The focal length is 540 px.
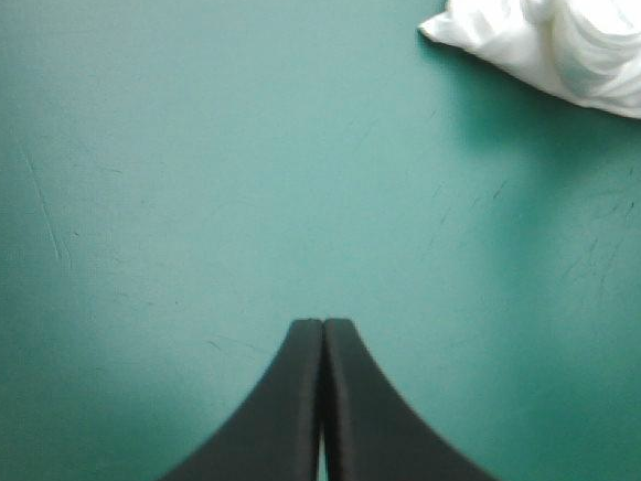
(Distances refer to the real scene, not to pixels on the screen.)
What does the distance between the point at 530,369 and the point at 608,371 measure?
0.216ft

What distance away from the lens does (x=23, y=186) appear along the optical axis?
31.7 centimetres

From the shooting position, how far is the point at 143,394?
30.8cm

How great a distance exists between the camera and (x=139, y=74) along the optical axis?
0.356 meters

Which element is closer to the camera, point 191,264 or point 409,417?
point 409,417

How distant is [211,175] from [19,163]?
0.110 metres

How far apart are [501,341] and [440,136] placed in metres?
0.157

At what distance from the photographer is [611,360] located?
0.406 meters

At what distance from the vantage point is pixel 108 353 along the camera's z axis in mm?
308

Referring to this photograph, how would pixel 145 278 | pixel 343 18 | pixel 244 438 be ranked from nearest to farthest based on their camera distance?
pixel 244 438 → pixel 145 278 → pixel 343 18

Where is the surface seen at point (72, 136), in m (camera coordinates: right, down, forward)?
(-0.151, -0.064, 0.332)

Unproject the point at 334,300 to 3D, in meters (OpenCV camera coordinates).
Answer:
(0.009, 0.039, 0.355)

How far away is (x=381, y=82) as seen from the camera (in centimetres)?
41.2

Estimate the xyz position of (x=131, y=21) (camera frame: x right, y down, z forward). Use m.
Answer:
(-0.127, -0.147, 0.363)

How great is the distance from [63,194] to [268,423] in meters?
0.288

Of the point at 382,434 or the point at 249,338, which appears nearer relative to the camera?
the point at 382,434

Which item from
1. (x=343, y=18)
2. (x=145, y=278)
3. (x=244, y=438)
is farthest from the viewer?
(x=343, y=18)

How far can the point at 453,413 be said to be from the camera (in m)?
0.359

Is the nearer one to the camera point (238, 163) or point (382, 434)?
point (382, 434)

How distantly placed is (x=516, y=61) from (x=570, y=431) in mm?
277

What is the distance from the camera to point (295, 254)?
0.355 m

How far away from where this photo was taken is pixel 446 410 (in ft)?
1.172

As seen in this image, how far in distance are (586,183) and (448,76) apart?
142 mm
